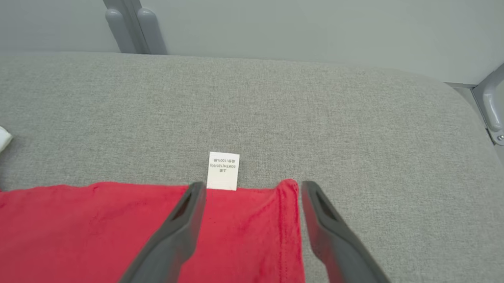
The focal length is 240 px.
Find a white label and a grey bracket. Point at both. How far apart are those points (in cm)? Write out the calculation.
White label: at (223, 171), depth ~ 21.1 cm
Grey bracket: at (490, 102), depth ~ 67.1 cm
Gap in the image plane ~ 75.9 cm
Depth gap = 67.1 - 21.1 = 46.0 cm
Total distance = sqrt(gap in the image plane**2 + depth gap**2) = sqrt(75.9**2 + 46.0**2) = 88.8 cm
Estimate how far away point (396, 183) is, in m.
0.236
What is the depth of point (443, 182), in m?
0.243
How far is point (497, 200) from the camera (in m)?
0.244
